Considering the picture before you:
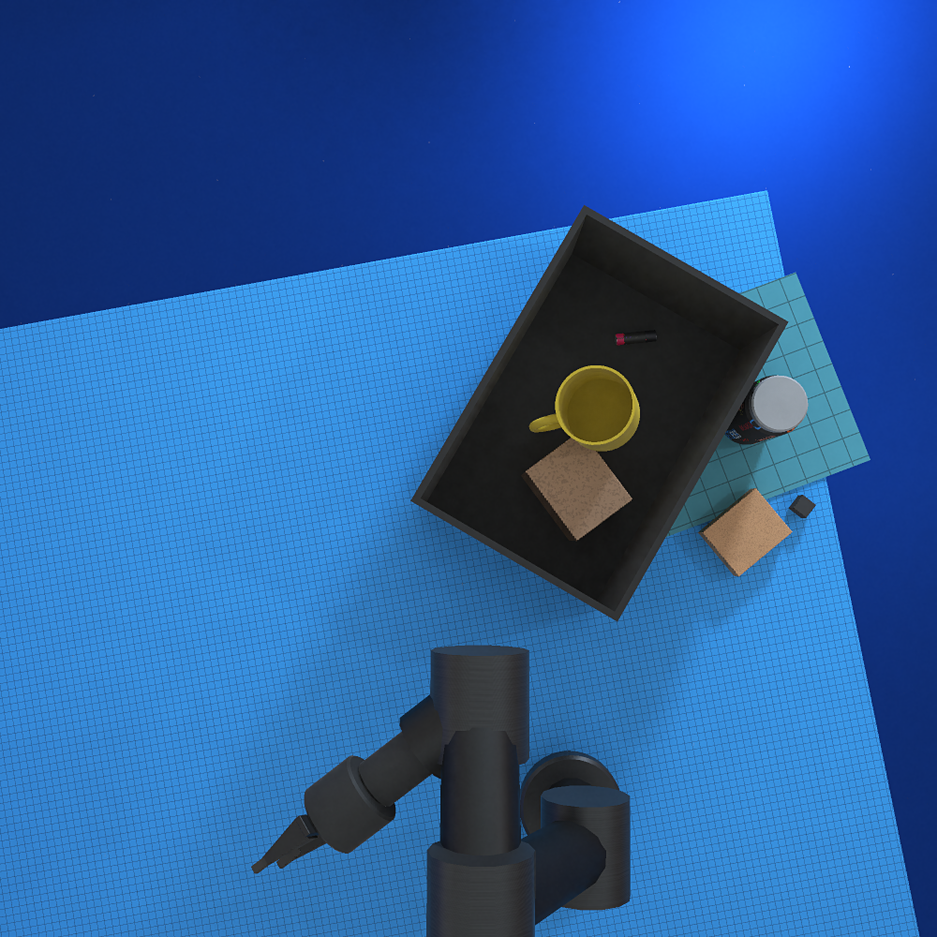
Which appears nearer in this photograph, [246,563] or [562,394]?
[562,394]

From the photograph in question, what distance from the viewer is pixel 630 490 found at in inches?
52.52

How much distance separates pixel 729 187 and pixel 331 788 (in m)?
1.42

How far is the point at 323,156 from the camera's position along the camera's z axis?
1.99 m

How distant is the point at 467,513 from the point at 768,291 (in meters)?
0.47

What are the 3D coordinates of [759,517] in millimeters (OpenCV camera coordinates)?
(356, 60, 1309)

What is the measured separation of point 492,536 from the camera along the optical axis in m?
1.33

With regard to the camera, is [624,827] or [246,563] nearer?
[624,827]

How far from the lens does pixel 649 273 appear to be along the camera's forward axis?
1256 millimetres

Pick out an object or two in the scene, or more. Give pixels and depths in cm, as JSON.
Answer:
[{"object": "jar", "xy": [768, 410], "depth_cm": 119.1}]

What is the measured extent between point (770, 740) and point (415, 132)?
1.26 meters

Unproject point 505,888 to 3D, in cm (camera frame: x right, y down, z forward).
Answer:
(3.1, 35.2, 89.5)

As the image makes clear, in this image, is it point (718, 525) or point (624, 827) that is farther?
point (718, 525)

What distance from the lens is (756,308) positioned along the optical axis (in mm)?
1179

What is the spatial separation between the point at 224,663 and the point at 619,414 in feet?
1.88

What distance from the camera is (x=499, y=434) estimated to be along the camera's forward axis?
133.8cm

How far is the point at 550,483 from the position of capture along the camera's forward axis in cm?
123.5

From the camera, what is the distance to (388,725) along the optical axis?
1322 millimetres
